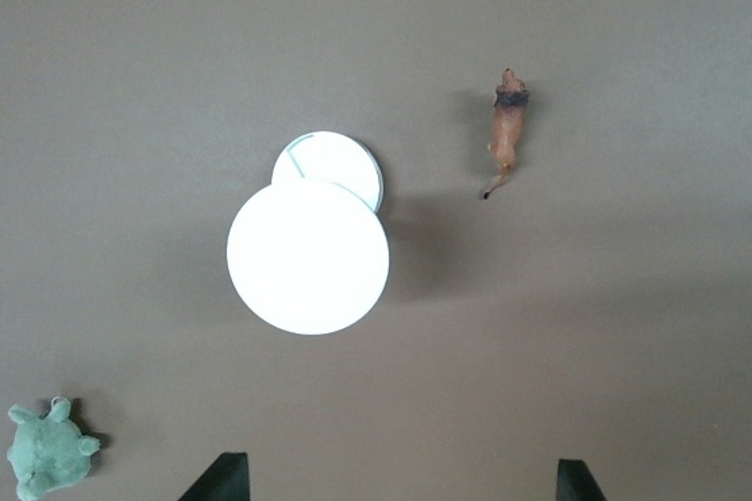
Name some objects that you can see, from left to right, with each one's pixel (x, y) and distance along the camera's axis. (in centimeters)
green plush toy: [47, 453], 63.7 cm
white round object: [307, 257], 38.2 cm
white round object: [324, 155], 56.0 cm
brown toy animal: [511, 103], 50.8 cm

